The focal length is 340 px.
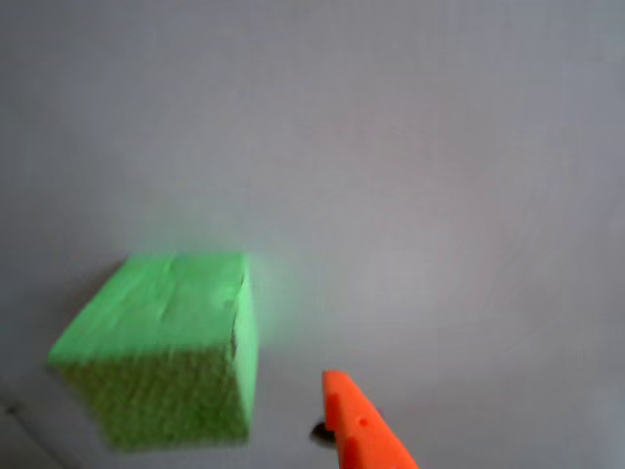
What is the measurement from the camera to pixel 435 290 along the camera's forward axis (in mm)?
87

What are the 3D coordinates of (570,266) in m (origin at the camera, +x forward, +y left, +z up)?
(0.086, -0.066, -0.007)

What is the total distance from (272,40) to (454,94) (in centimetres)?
3.6

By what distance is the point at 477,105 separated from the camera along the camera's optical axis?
6.7 cm

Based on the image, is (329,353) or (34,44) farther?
(329,353)

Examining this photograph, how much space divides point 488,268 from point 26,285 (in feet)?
0.362

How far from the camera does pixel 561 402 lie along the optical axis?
0.110 m

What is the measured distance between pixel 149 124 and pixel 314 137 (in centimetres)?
3.2

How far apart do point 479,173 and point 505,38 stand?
0.025 metres

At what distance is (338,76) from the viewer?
0.210 ft

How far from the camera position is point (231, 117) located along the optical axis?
0.066 metres

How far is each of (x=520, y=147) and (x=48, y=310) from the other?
0.113m

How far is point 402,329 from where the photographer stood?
92 mm

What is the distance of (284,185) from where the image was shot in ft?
0.237

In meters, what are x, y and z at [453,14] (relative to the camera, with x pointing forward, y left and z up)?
(0.061, -0.026, 0.040)

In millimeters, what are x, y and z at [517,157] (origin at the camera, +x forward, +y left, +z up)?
(73, -44, 17)

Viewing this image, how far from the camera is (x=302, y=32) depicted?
0.060 m

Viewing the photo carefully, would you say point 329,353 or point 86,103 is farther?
point 329,353

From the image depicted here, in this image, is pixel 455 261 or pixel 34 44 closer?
pixel 34 44

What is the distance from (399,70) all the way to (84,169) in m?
0.065

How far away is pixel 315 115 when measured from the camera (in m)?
0.067
